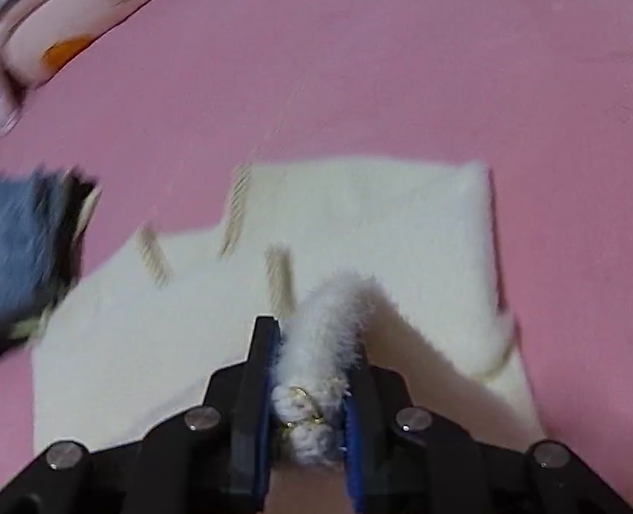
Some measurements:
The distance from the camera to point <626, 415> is 24 cm.
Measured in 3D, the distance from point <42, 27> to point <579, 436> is 148 cm.
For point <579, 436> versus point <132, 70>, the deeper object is point <132, 70>.
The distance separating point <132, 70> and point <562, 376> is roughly 101 cm.
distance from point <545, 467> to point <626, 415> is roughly 26 cm
